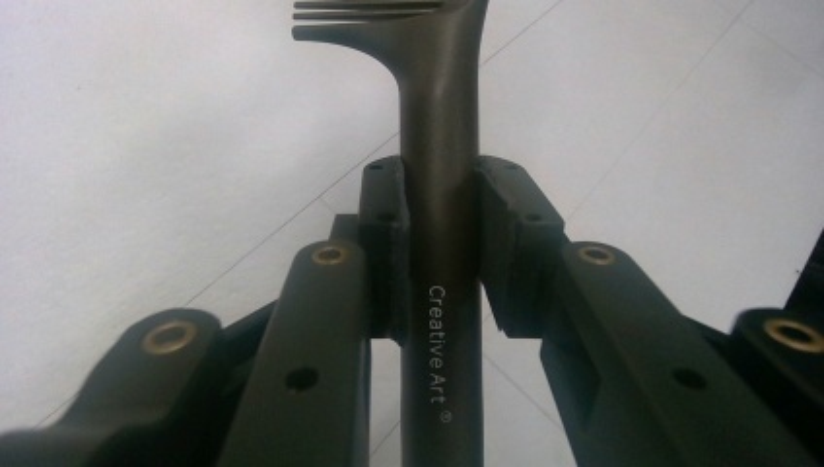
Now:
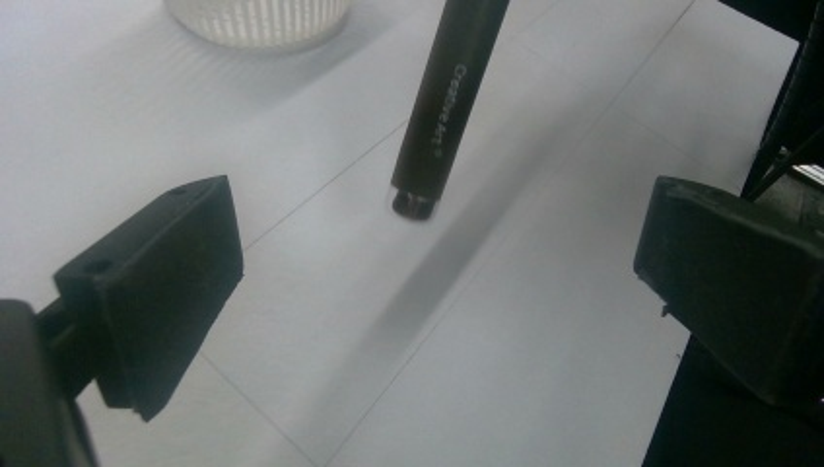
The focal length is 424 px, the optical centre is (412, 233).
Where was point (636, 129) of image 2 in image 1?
[764, 44]
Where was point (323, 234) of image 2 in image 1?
hidden
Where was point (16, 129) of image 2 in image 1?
[167, 20]
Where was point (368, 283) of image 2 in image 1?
hidden
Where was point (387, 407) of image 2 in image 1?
hidden
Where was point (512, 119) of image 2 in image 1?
[633, 29]
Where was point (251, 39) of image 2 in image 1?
out of view
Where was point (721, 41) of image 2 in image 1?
out of view
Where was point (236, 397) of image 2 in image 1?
hidden
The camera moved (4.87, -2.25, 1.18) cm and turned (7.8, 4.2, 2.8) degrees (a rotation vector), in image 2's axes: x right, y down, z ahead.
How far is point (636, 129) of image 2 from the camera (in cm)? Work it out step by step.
Match in image 1: (764, 44)
Lens distortion: small
Corrected for the turn = (764, 44) rotated by (-7.8, -4.2, -2.8) degrees = (692, 103)
Shift in x = 692 - 636 = 56 px
Pixels from centre = 692 - 412 = 280 px
Depth = (focal length · move right - pixels from centre · move ahead) / shift = (424 · 4.87 - 280 · 1.18) / 56 = (2064.88 - 330.4) / 56 = 1734.48 / 56 = 31.0 cm
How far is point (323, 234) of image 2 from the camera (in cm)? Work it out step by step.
Match in image 1: hidden, so can't triangulate
Depth by eye ≈ 21.4 cm
